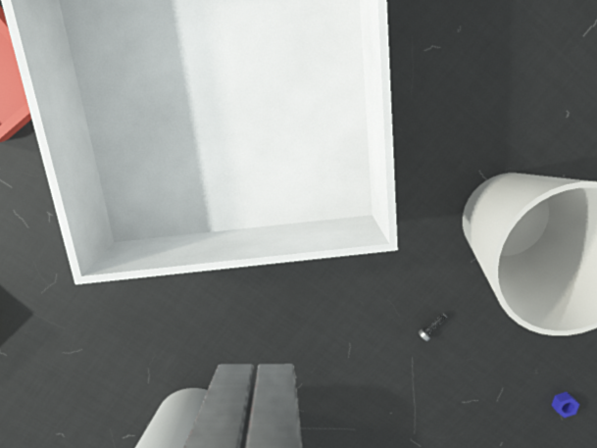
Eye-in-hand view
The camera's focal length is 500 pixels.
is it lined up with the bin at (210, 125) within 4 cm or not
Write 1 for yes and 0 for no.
0
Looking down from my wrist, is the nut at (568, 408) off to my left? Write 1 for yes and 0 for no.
0
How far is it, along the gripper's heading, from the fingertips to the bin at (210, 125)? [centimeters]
25.1
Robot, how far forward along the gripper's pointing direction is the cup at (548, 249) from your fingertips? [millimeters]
246
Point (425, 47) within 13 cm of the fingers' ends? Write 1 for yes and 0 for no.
0
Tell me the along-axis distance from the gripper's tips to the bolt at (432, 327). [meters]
0.254
